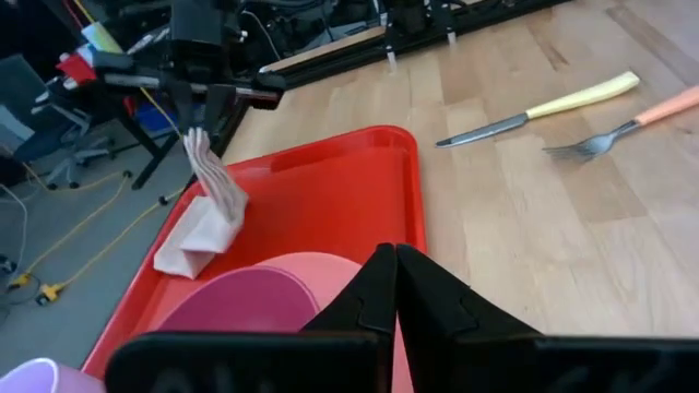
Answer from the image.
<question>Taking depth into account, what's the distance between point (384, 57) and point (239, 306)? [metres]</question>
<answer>Just about 0.517 m.</answer>
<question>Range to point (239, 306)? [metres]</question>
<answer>It's roughly 0.289 m from the lens.</answer>
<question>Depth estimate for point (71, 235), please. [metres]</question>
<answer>Looks like 2.322 m.</answer>
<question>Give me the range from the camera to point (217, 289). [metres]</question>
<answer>0.283 m, roughly.</answer>
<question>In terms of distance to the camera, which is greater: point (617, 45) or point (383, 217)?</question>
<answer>My answer is point (617, 45).</answer>
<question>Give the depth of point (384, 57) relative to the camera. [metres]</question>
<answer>Depth: 0.641 m.</answer>
